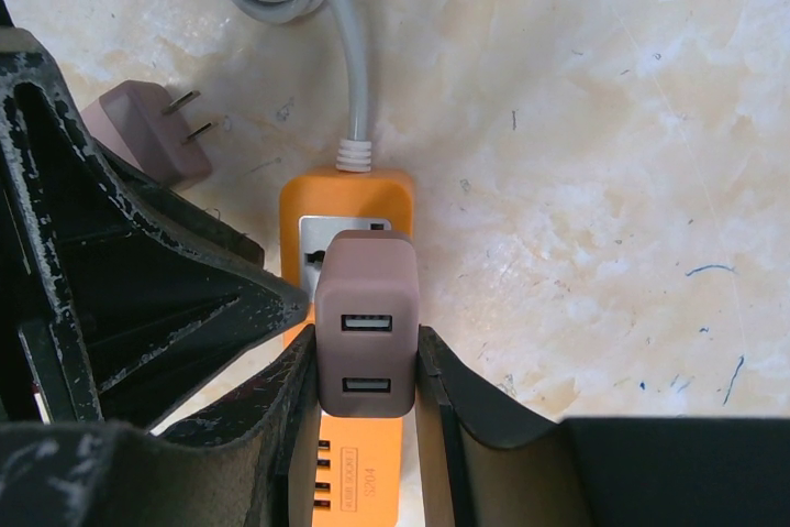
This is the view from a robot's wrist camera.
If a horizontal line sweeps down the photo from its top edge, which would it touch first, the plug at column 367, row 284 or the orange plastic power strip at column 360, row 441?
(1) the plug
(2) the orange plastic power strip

1

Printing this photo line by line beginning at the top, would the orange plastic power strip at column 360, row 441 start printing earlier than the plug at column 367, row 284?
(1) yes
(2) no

2

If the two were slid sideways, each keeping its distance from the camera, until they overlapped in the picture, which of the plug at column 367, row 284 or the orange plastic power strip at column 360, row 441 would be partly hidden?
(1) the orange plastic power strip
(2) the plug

1

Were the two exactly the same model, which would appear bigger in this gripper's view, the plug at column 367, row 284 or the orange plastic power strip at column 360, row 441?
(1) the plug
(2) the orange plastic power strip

1

